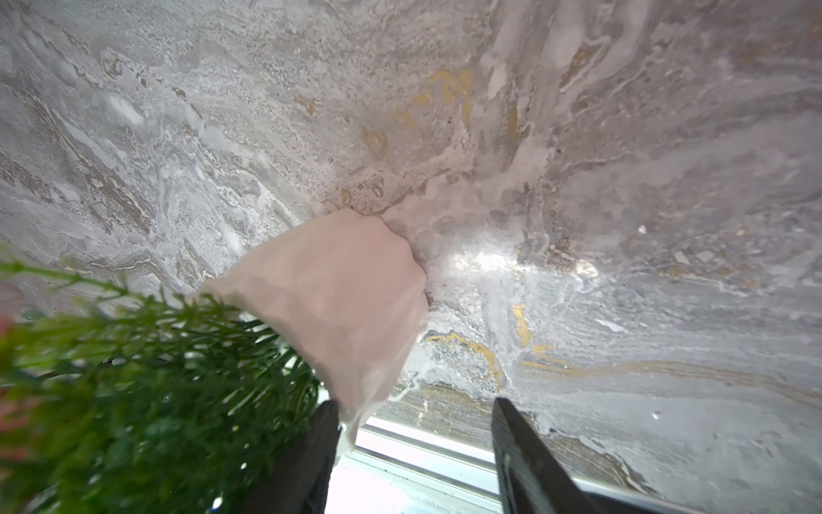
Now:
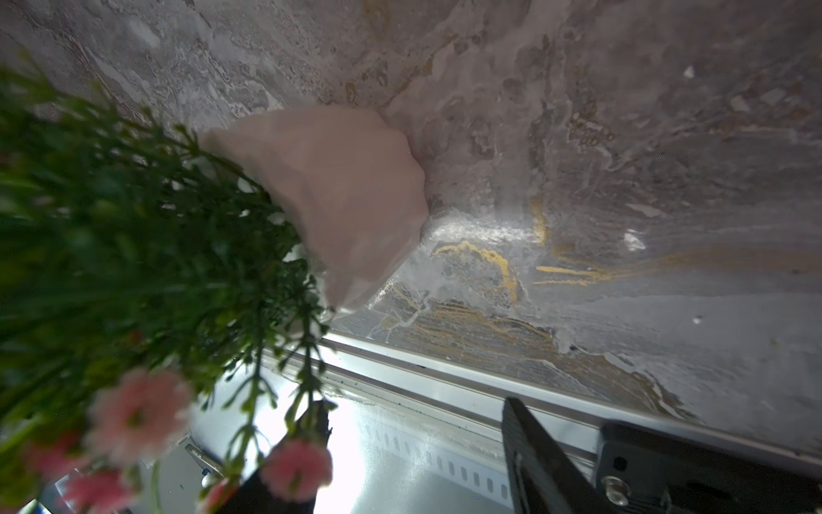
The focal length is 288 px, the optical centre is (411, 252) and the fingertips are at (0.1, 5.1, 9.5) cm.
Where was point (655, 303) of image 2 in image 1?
[621, 399]
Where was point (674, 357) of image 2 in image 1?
[638, 443]
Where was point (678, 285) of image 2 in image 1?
[639, 387]
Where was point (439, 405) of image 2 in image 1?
[426, 473]
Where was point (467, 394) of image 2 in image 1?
[453, 464]
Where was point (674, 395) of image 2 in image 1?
[639, 474]
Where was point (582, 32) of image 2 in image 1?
[557, 186]
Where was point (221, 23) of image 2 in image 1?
[213, 117]
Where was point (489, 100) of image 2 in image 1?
[478, 223]
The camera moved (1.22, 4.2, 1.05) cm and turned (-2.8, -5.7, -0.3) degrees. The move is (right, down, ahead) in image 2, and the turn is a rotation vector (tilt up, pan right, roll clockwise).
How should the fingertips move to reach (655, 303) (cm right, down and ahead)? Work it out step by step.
In image 1: (621, 399)
Lens distortion: small, but non-square pixels can throw off triangulation
Depth by eye ≈ 12.7 cm
Right of the camera ≈ 10.7 cm
Down from the camera ≈ 2.1 cm
From the fingertips = (right, down, depth) − fingertips = (10.7, 2.1, 12.7) − (0.1, 5.1, 9.5) = (10.6, -3.0, 3.2) cm
If I closed now, would that point be between the fingertips? no
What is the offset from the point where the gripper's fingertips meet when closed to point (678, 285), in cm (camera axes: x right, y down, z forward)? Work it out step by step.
In image 1: (639, 387)
Lens distortion: small, but non-square pixels can throw off triangulation
Depth by eye ≈ 12.1 cm
Right of the camera = (x − centre x) × depth / focal length = (678 − 411) × 12.1 / 288 = 11.2 cm
Down from the camera = (y − centre y) × depth / focal length = (285 − 252) × 12.1 / 288 = 1.4 cm
From the fingertips = (right, down, depth) − fingertips = (11.2, 1.4, 12.1) − (0.1, 5.1, 9.5) = (11.1, -3.7, 2.6) cm
If I closed now, would that point be between the fingertips? no
